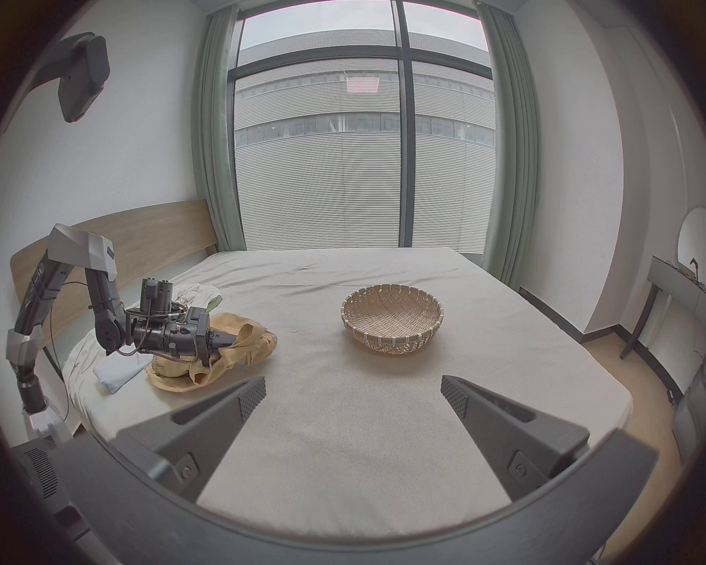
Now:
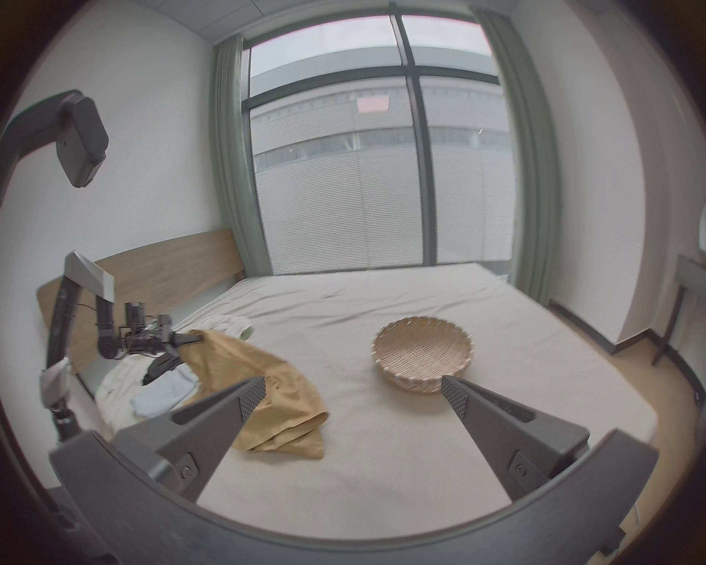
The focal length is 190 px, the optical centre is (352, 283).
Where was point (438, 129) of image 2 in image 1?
[426, 118]
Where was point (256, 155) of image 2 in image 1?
[237, 130]
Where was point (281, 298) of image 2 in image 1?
[253, 270]
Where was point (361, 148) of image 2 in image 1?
[346, 131]
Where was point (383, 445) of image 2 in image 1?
[350, 405]
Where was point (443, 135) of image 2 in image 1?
[430, 125]
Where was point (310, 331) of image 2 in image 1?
[280, 299]
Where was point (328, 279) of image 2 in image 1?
[302, 256]
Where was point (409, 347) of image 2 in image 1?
[380, 314]
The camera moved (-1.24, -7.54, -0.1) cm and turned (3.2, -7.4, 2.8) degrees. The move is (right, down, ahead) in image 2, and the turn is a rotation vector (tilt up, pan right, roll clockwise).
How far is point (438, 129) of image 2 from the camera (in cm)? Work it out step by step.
In image 1: (426, 118)
Lens distortion: too large to triangulate
Estimated depth ≈ 106.3 cm
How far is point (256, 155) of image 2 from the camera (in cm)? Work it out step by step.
In image 1: (237, 130)
Lens distortion: too large to triangulate
Estimated depth ≈ 136.8 cm
